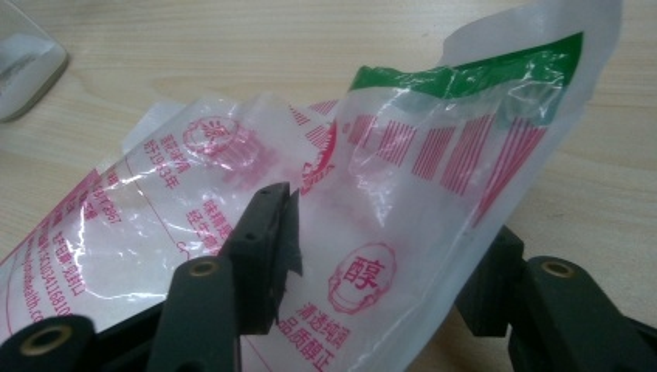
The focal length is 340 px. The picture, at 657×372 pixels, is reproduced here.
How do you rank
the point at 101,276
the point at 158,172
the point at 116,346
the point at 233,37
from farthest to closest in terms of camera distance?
the point at 233,37, the point at 158,172, the point at 101,276, the point at 116,346

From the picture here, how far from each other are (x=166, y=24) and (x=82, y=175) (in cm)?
12.5

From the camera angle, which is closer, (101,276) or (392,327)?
(392,327)

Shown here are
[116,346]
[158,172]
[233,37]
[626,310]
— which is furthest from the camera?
[233,37]

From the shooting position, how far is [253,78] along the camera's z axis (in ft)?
0.61

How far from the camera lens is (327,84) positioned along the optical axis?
169mm

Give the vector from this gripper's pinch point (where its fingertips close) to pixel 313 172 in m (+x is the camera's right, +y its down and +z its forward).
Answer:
(-0.014, -0.011, 0.004)

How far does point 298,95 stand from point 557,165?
0.380 ft

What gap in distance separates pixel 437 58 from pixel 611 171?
0.276 ft

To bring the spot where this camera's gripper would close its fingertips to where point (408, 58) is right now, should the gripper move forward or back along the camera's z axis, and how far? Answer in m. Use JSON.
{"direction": "forward", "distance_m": 0.051}

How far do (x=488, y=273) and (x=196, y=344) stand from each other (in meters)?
0.06

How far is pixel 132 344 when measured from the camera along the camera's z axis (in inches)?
2.43

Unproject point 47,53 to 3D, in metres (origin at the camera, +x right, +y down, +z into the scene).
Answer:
(-0.196, -0.093, 0.233)

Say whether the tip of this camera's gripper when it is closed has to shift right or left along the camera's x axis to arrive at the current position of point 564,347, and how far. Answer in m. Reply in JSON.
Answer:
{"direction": "right", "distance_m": 0.026}

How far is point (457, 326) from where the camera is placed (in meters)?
0.11

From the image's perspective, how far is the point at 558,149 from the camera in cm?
12.2

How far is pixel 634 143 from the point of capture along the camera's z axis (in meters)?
0.12

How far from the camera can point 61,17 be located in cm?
28.9

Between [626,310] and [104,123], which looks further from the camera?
[104,123]

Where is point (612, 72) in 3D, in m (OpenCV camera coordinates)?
(0.111, -0.045, 0.131)

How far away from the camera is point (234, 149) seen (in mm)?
148

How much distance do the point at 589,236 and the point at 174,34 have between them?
255 mm

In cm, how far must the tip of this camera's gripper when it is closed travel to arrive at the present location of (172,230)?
7.1

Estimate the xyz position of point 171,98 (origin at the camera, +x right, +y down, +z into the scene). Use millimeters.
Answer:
(-91, -51, 196)

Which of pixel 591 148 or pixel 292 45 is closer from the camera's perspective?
pixel 591 148

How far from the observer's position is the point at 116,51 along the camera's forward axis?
23.8 cm

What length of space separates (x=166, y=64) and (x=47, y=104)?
92 millimetres
